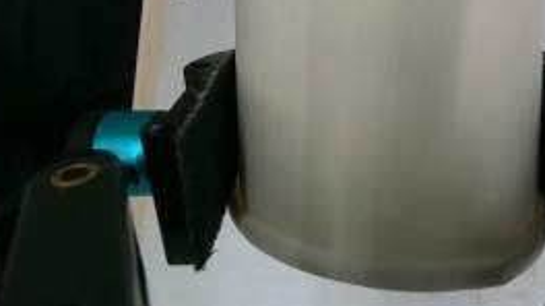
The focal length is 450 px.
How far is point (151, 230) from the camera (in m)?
0.22
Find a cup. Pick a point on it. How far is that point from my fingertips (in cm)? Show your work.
Where the fingertips would meet: pixel (377, 131), depth ≈ 11.2 cm
Cup: pixel (387, 65), depth ≈ 6.3 cm
Forward = object depth − fingertip depth = 6.3 − 11.2 = -4.9 cm
Right of the fingertips ≈ -0.3 cm
Down from the fingertips ≈ -1.2 cm
Distance = √(forward² + right² + down²) = √((-4.9)² + (-0.3)² + (-1.2)²) = 5.1 cm
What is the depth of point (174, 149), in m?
0.06
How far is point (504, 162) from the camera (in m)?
0.07
